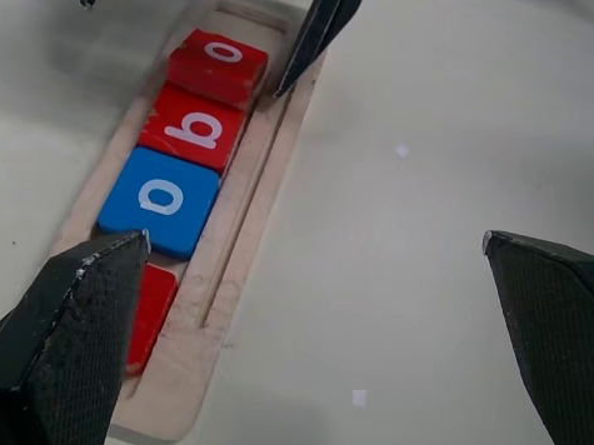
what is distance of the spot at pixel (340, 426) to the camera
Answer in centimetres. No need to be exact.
15 centimetres
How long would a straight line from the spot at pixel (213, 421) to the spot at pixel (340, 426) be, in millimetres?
37 millimetres
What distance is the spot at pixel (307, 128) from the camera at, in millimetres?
189 millimetres
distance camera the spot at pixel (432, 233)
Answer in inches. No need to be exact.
7 inches
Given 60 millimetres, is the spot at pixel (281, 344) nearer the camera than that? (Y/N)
N
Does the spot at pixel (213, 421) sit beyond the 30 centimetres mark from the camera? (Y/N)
N
